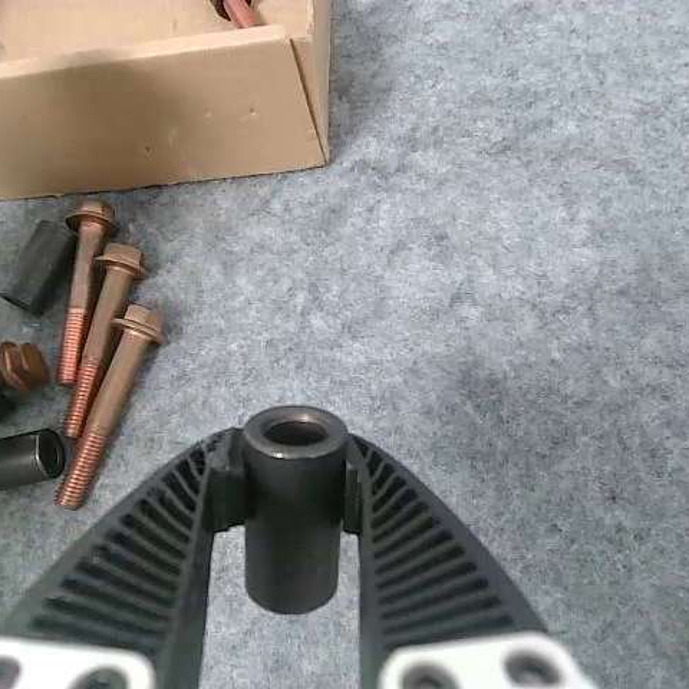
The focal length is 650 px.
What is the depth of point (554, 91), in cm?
25.9
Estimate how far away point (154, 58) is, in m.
0.209
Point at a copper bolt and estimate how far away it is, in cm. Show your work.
Location: (139, 326)
Edges: (80, 507), (145, 308)
Span in the image = sqrt((145 - 80)^2 + (507 - 308)^2) = 209 px
True span ≈ 7.3 cm
Depth = focal length * true span / span in the image = 650 * 7.3 / 209 = 22.7 cm
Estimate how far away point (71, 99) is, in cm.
22.6
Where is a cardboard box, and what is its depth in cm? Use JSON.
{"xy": [111, 94], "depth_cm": 22.4}
